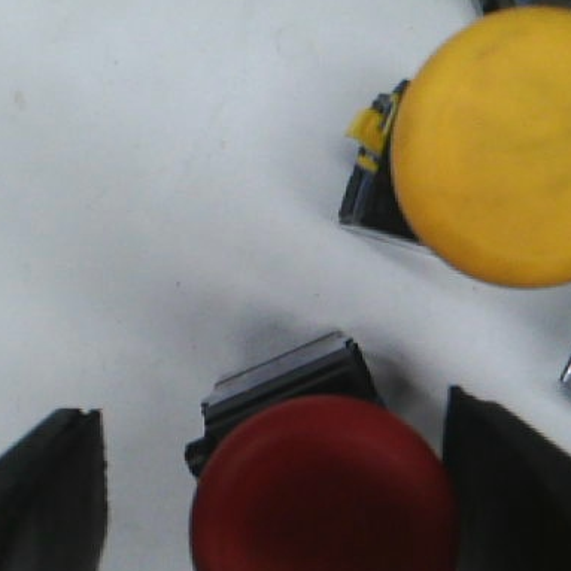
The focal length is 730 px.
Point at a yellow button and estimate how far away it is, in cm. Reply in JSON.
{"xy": [531, 146], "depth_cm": 10.1}
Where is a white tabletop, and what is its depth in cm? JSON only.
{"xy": [90, 228], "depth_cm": 17.7}
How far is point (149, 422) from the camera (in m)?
0.18
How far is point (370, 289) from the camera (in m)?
0.18
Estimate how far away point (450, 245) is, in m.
0.10
